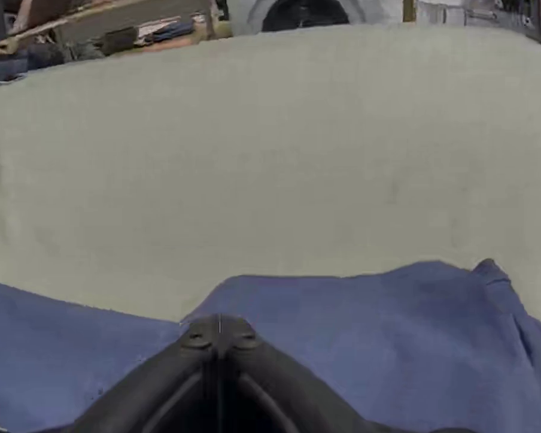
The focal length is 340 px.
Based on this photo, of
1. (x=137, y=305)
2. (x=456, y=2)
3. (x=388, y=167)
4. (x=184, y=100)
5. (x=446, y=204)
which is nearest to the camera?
(x=137, y=305)

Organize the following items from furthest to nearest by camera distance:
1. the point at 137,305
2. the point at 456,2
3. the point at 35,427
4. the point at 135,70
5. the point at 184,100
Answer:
the point at 456,2, the point at 135,70, the point at 184,100, the point at 137,305, the point at 35,427

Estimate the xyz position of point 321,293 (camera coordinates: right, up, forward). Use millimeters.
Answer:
(35, -53, 229)

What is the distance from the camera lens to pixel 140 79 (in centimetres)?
69.5

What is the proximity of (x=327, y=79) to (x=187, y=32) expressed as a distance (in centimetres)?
149.7

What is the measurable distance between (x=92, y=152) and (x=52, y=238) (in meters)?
0.179

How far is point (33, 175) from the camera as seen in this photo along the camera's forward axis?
0.403 metres

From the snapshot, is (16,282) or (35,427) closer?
(35,427)

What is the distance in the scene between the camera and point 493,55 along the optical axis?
0.611 metres

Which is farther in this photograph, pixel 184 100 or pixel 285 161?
pixel 184 100

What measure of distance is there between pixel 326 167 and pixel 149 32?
1876 millimetres

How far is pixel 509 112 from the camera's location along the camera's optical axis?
413 millimetres

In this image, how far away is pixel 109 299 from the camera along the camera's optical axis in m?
0.245

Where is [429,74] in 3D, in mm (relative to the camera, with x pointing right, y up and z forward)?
(295, 241, 538)

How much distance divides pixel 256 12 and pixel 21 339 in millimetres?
1273

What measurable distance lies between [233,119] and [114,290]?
0.990ft

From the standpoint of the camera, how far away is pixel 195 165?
383mm

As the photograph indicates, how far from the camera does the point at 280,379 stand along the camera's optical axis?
3.18 inches

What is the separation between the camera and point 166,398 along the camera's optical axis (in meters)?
0.074

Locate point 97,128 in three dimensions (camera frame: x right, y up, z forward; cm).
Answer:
(-28.4, 14.1, 49.6)

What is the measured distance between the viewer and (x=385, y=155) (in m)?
0.361

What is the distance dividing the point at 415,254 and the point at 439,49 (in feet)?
2.062

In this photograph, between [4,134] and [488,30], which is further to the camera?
[488,30]
